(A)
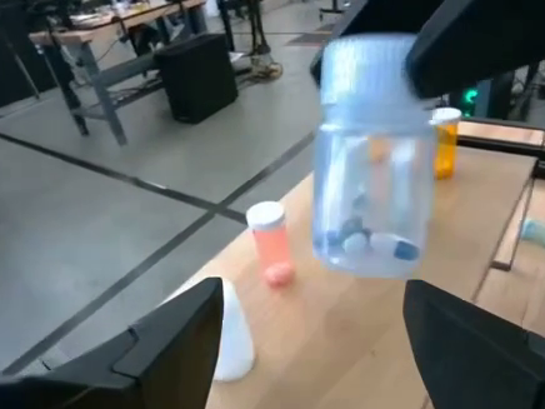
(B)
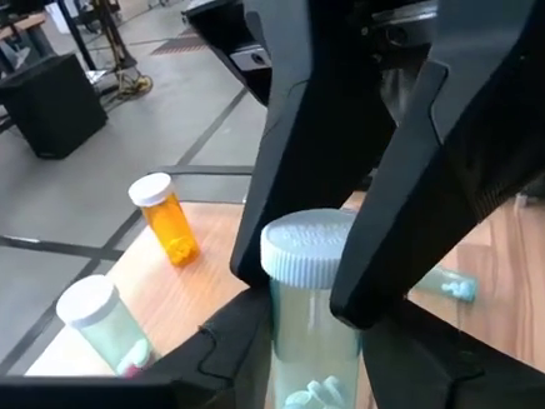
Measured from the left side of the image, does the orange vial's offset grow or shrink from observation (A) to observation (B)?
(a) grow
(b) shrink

(b) shrink

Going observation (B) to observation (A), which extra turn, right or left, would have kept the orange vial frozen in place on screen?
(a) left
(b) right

(b) right

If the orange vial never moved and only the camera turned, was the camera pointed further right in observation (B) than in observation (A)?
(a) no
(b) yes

(b) yes

